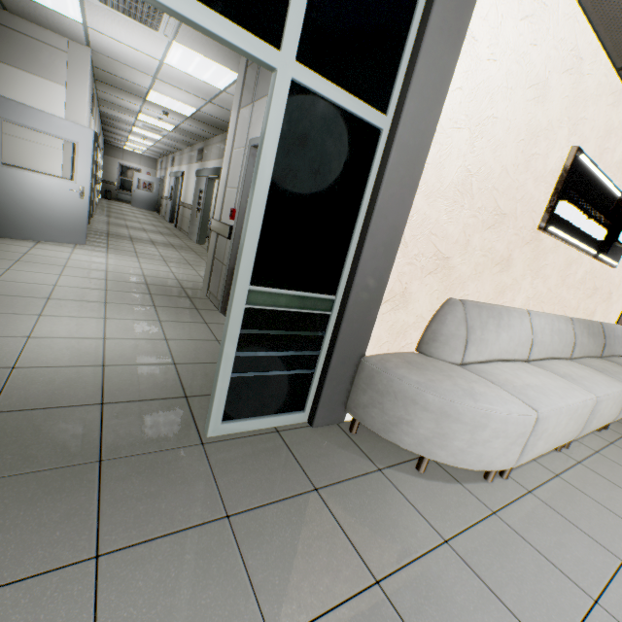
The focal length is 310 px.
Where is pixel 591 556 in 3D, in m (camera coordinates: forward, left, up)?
(1.75, -1.58, -1.38)

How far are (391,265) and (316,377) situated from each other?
93 cm

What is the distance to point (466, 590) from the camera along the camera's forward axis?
1386 mm

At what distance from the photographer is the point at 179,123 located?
355 inches

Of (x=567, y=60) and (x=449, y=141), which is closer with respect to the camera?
(x=449, y=141)

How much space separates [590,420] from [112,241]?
28.2 ft

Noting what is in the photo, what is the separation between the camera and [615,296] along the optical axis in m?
4.93

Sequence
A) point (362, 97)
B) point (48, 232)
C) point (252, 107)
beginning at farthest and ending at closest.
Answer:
1. point (48, 232)
2. point (252, 107)
3. point (362, 97)

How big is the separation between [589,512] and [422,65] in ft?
9.92

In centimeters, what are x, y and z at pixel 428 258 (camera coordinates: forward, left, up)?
(231, -87, 39)

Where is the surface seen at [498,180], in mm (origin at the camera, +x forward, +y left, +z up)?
(2420, -1456, 1017)

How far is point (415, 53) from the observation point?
170 centimetres

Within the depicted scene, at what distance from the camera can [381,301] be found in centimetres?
217

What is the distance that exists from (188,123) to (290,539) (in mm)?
10167

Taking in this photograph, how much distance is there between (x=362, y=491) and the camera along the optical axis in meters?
1.79

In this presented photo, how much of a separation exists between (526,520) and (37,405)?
2.98 meters

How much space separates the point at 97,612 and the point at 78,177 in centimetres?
652

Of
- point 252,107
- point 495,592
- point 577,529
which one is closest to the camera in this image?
point 495,592

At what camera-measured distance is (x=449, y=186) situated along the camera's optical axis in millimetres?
2166

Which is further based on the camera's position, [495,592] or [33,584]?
[495,592]

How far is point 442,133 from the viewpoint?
1975 mm

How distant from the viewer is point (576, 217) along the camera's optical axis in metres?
3.08
